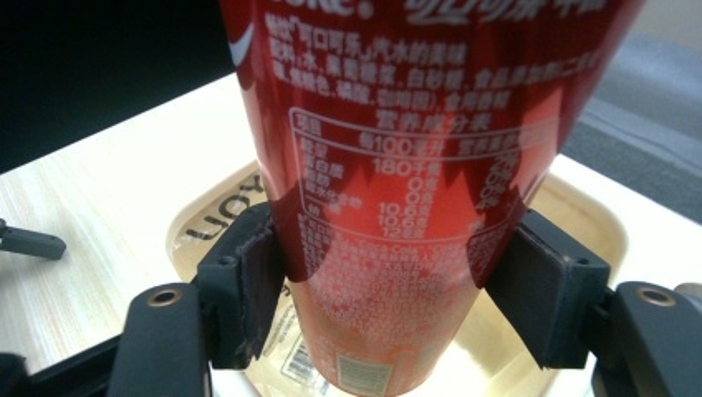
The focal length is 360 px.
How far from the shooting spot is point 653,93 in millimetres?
1476

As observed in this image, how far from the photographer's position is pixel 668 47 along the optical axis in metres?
1.690

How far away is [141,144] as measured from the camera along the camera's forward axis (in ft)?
1.316

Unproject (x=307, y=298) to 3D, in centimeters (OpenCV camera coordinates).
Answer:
(-1.0, 2.3, 8.2)

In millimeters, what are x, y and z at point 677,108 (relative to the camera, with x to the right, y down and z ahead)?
(1292, -355, 1411)

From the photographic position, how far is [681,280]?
0.281 meters

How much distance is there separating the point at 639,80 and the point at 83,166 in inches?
77.66

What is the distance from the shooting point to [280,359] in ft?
0.812

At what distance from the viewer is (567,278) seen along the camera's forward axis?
67 millimetres

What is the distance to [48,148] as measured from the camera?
638mm

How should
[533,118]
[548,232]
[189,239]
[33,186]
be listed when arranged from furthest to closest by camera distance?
1. [33,186]
2. [189,239]
3. [548,232]
4. [533,118]

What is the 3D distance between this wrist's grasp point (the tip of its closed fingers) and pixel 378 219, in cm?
5.8

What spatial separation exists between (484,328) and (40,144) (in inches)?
30.15

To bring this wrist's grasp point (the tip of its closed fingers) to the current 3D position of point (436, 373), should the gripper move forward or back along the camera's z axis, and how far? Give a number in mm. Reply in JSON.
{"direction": "forward", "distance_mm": 129}

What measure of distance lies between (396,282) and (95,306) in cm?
31.0

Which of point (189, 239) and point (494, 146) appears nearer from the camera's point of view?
point (494, 146)

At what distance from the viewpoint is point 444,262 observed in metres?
0.063

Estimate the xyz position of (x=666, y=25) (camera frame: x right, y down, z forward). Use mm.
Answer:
(975, -534, 1106)

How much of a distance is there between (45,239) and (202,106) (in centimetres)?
22.1

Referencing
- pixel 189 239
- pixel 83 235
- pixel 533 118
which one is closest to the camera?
pixel 533 118

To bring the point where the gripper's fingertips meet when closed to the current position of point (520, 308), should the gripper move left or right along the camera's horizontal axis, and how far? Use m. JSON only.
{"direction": "right", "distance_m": 0.030}

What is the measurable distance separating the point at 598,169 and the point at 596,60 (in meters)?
1.437

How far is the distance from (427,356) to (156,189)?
0.345 metres

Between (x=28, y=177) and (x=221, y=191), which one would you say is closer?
(x=221, y=191)

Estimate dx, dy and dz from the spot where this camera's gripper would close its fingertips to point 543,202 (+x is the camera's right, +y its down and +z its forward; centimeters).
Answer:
(8.4, -0.4, 5.9)

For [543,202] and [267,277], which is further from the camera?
[543,202]

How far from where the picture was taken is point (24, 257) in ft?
1.025
